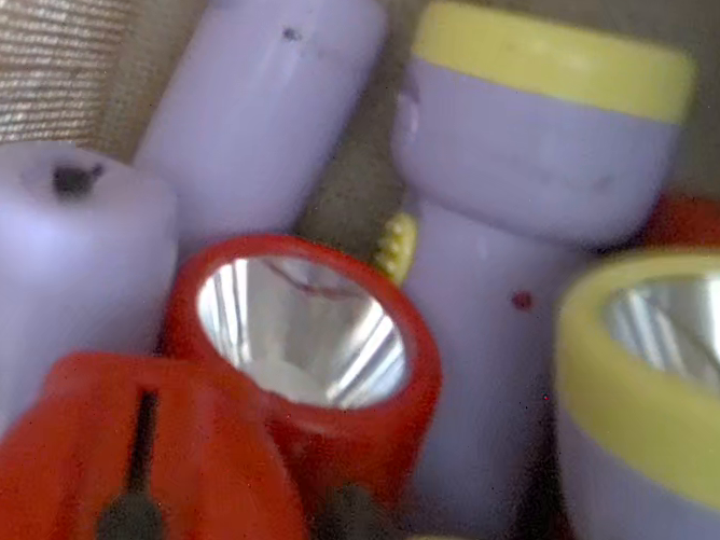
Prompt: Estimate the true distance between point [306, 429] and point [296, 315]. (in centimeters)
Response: 1.8 cm

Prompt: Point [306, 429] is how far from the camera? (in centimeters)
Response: 10.2 cm

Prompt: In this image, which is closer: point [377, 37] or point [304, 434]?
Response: Point [304, 434]

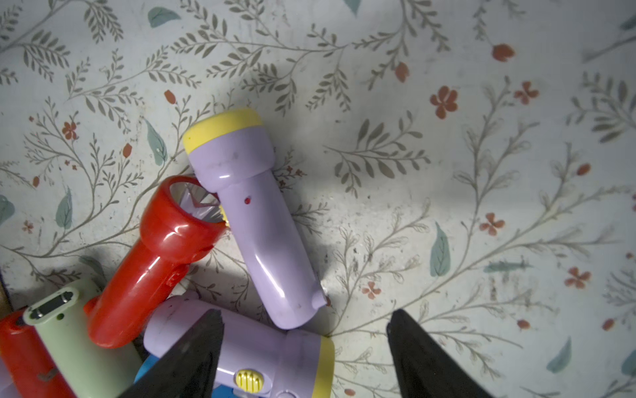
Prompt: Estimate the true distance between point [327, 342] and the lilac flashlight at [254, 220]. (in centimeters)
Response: 9.1 cm

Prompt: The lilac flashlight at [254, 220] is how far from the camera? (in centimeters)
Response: 12.3 cm

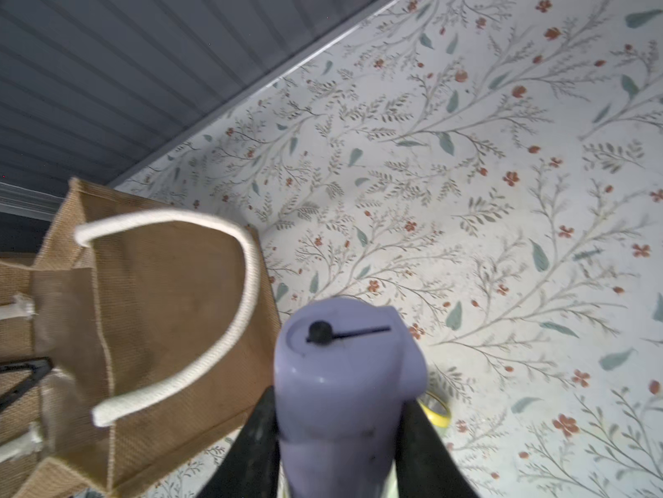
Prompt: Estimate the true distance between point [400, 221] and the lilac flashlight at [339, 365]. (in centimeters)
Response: 32.9 cm

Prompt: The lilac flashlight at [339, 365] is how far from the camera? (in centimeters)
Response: 6.8 cm

